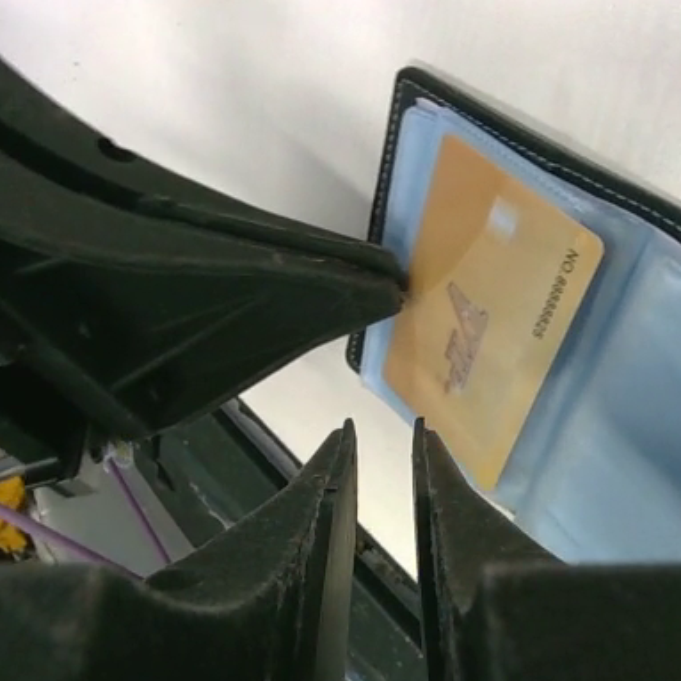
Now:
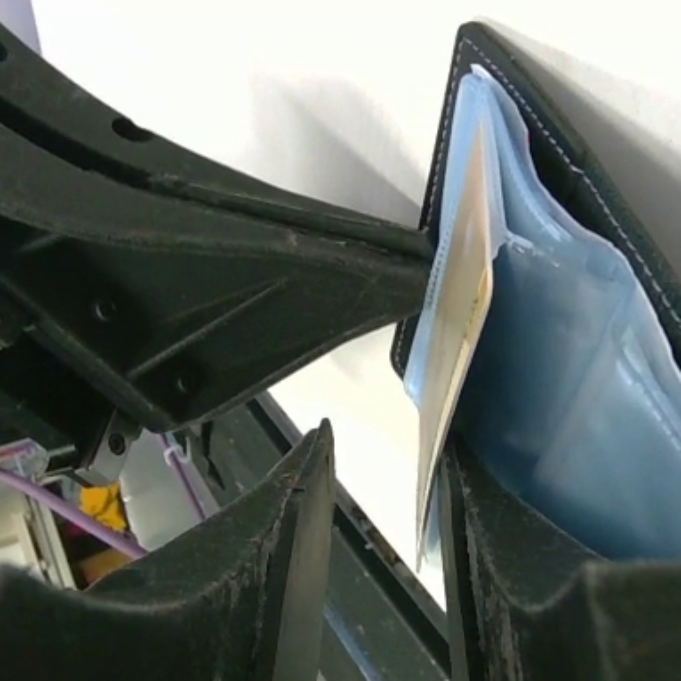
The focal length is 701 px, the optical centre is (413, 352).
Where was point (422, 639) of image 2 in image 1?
[396, 619]
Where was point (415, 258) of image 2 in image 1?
moved
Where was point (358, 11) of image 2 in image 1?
[359, 41]
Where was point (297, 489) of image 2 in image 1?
on the gripper
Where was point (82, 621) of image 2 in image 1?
on the gripper
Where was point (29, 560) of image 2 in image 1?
out of view
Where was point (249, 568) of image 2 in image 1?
on the gripper
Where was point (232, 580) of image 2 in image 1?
on the gripper
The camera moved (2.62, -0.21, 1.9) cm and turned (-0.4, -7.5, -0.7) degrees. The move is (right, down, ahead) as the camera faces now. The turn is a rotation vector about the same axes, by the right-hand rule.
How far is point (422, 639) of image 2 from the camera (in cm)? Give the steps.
In image 1: (396, 619)
Lens distortion: small
With the camera's turn undone = (396, 619) rotated by (0.4, 7.5, 0.7) degrees = (485, 615)
Shift in x = 485 − 422 = 63 px
Pixels from centre = 485 − 413 = 72 px
Depth = (focal length × move right − pixels from centre × move ahead) ÷ shift = (701 × 2.62 − 72 × 1.9) ÷ 63 = (1836.62 − 136.8) ÷ 63 = 1699.82 ÷ 63 = 27.0 cm
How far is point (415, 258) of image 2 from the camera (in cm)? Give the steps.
In image 1: it moved, so can't triangulate
Depth ≈ 17.1 cm
